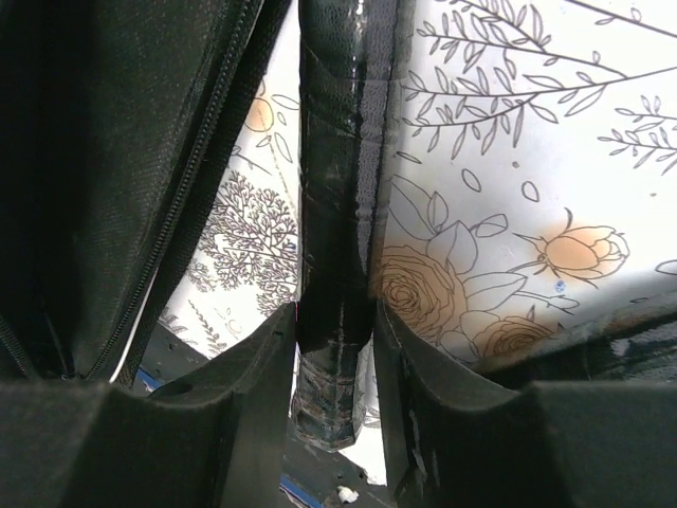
- d_depth(the surface at (x=312, y=440), the surface at (x=462, y=248)): 1.3 inches
- the surface at (x=214, y=350) vs the surface at (x=623, y=347) closest: The surface at (x=623, y=347)
- the surface at (x=651, y=368) z-depth: 3.8 inches
- the surface at (x=493, y=132) range from camera: 4.2 inches
- camera depth of the surface at (x=167, y=87): 5.2 inches
- measured distance the surface at (x=623, y=347) to the surface at (x=651, y=368): 0.3 inches
